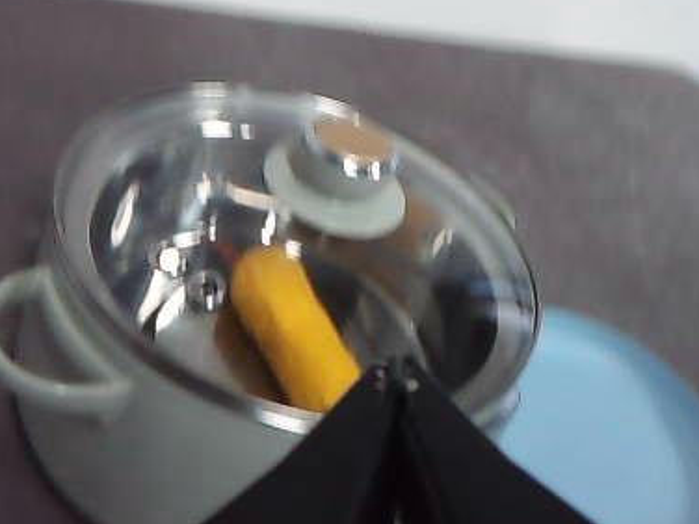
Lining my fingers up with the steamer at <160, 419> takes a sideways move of 8.9 centimeters to the left.
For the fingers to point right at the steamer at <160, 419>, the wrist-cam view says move down.
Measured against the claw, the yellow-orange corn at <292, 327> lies left.
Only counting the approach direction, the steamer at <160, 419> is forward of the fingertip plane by 16.0 centimeters.
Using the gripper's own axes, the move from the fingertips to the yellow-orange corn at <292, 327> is 5.2 centimeters to the left, 13.3 centimeters down and 26.8 centimeters forward.
